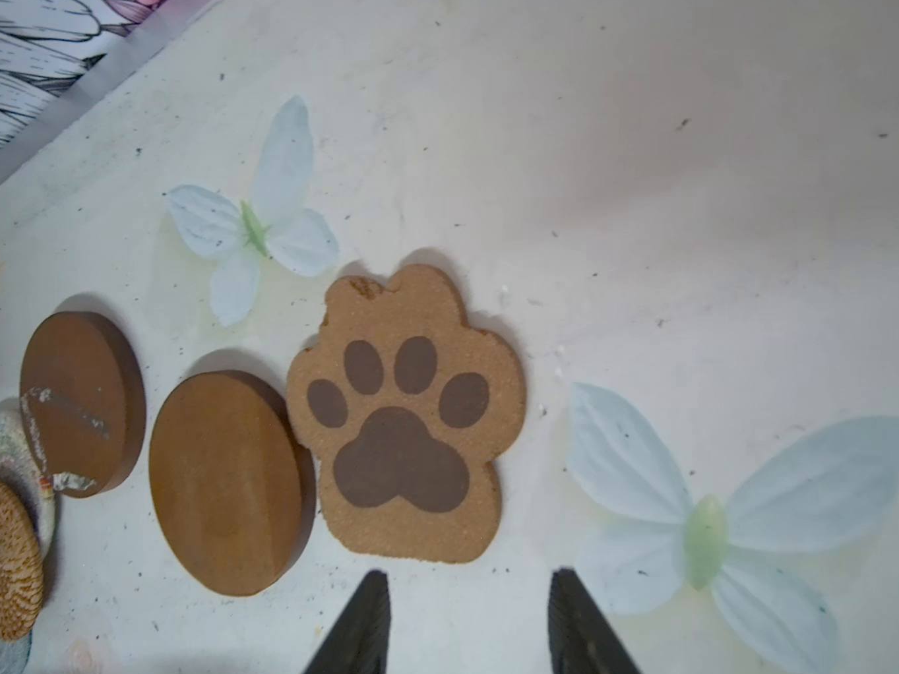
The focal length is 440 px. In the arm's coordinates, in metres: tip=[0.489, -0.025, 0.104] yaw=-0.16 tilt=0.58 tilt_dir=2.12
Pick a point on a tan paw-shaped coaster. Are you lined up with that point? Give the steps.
Tan paw-shaped coaster: pixel (408, 386)
Where the gripper would land: (551, 467)
Gap right in the picture ≈ -0.061 m
Gap up in the picture ≈ 0.028 m
Picture right, in the arm's axes = (cos(yaw), sin(yaw)) = (cos(-0.16), sin(-0.16)) = (0.987, -0.159)
Picture up, in the arm's axes = (-sin(yaw), cos(yaw)) = (0.159, 0.987)
Move = gap right × picture right + gap up × picture up = -0.061 × (0.987, -0.159) + 0.028 × (0.159, 0.987) = (-0.056, 0.037) m
Goal = tip + move = (0.489, -0.025) + (-0.056, 0.037) = (0.433, 0.012) m
Distance to move = √((-0.056)² + 0.037²) = 0.067 m
Lined up (within 0.02 m)? 0.067 ≥ 0.02, so no
